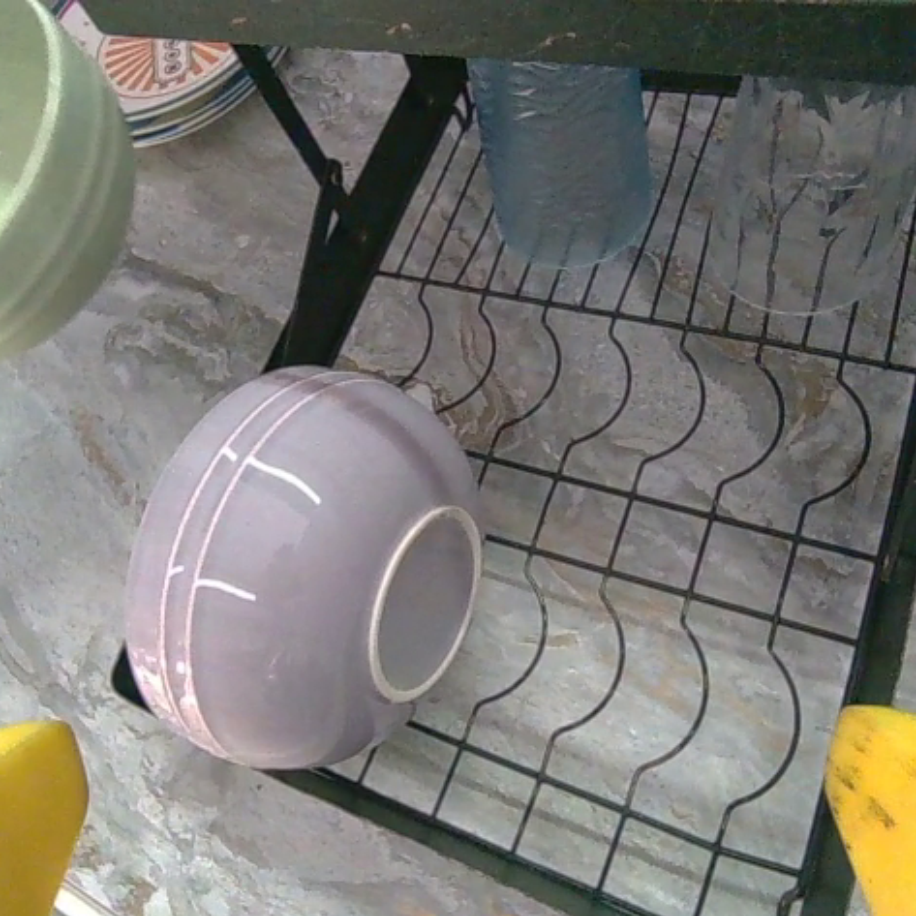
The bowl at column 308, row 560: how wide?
0.122 meters
